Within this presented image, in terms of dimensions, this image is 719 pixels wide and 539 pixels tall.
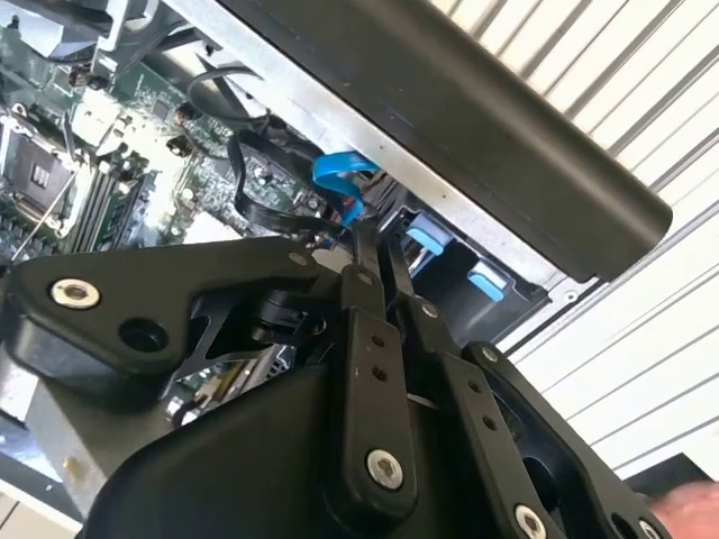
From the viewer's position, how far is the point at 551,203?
15.2 centimetres

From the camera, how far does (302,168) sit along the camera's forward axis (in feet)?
1.058

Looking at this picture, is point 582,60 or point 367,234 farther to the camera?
point 582,60

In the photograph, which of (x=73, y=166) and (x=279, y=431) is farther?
(x=73, y=166)

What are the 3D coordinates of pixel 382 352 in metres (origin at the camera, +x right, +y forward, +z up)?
(0.005, 0.091, -0.017)

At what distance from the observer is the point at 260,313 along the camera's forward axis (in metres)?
0.108

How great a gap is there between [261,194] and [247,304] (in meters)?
0.250

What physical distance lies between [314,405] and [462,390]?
3.2cm

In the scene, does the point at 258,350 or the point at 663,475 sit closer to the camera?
the point at 258,350

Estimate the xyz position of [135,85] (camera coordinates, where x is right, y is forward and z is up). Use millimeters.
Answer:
(-163, 324, 133)

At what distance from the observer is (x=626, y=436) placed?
15.62 inches

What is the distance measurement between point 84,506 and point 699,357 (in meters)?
0.415

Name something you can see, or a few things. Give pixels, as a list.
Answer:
- blue disk wire (343, 174)

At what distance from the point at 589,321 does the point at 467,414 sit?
1.033ft

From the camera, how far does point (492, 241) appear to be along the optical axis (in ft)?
0.537

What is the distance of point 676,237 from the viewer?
1.007 ft

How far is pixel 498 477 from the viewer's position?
0.071 m

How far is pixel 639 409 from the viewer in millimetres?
379
